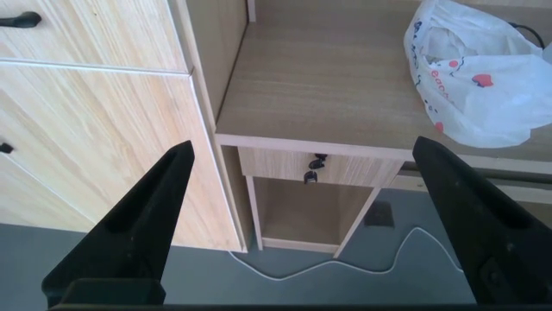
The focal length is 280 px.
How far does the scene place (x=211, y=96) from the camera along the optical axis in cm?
44.0

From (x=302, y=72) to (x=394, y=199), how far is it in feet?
2.738

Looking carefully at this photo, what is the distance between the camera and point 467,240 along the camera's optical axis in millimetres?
92

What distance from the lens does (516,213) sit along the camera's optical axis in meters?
0.084

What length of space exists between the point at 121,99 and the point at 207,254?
76.1 centimetres

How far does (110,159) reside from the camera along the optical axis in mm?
566

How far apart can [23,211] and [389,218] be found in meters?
1.281

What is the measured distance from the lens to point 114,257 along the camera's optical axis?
7.5 cm

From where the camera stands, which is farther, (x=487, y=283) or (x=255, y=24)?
(x=255, y=24)

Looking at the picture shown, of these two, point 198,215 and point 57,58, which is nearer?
point 57,58

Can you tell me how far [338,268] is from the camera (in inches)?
40.42

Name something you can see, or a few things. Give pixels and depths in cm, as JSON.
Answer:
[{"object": "shallow drawer", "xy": [315, 164], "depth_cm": 49.3}]

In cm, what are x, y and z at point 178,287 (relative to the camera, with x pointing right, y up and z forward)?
(-33.2, -42.8, 98.7)

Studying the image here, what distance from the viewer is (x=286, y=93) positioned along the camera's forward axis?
509 mm

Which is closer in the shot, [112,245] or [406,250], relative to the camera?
[112,245]

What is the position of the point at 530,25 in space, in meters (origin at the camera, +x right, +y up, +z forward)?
(0.598, 0.323, 0.656)

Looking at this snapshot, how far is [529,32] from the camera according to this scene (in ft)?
2.089

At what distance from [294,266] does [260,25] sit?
794 mm
